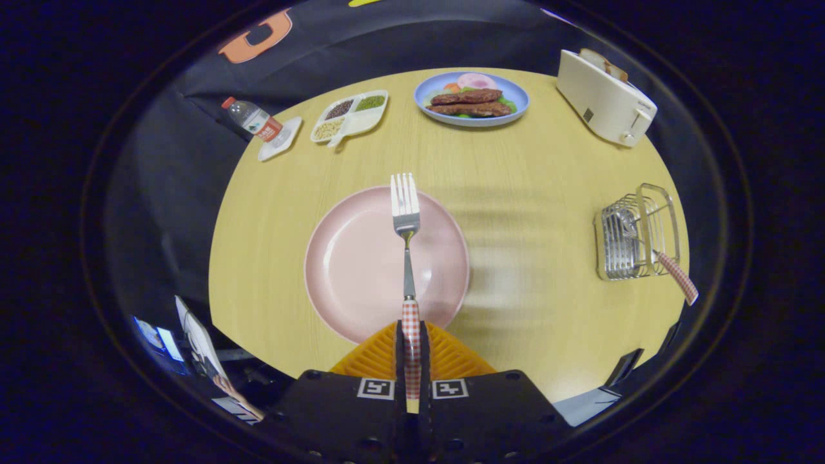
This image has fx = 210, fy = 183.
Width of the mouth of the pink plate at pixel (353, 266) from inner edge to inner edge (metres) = 0.190
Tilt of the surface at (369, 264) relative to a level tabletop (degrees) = 2
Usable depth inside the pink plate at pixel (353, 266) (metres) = 0.022
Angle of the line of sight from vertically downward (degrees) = 19
